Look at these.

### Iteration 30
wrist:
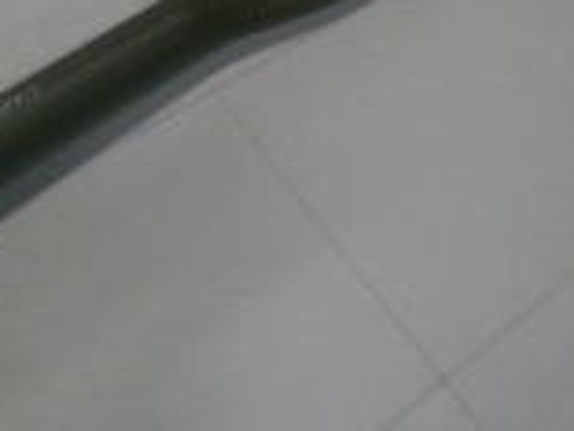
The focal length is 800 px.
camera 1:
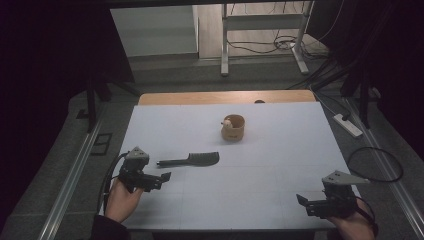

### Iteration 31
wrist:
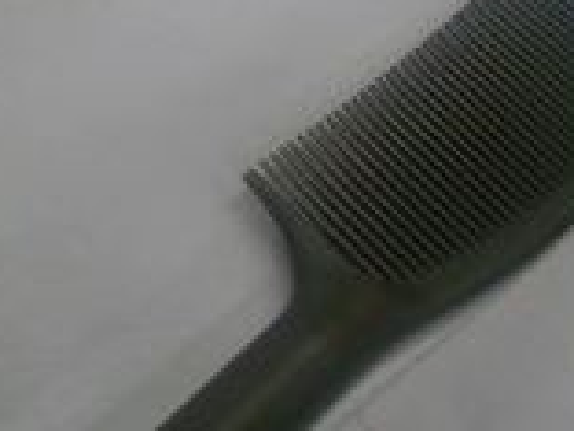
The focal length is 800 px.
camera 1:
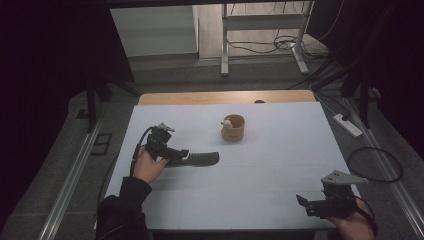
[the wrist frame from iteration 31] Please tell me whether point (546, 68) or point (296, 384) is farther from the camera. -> Point (546, 68).

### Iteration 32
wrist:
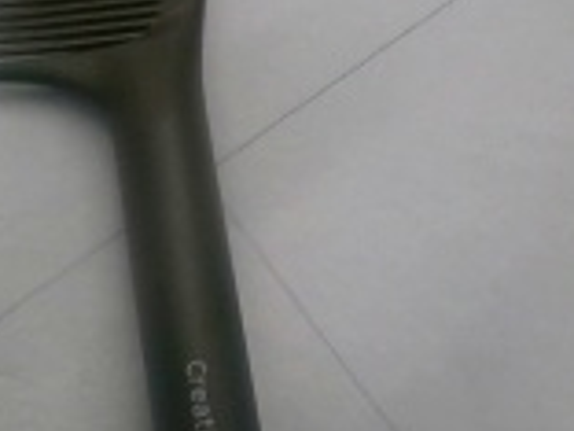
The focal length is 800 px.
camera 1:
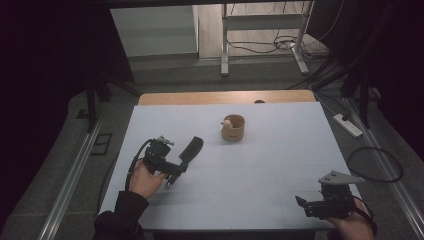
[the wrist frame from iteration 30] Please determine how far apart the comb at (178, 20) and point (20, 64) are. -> 4.2 centimetres.
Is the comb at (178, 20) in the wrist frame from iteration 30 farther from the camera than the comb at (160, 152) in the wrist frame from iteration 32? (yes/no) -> Yes.
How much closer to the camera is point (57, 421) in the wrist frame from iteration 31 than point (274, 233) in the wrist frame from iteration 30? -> 5.0 centimetres.
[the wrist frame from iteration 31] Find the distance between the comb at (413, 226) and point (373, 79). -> 3.8 centimetres.
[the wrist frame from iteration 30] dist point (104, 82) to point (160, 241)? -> 4.0 centimetres.
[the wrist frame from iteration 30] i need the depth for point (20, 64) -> 19.8 centimetres.
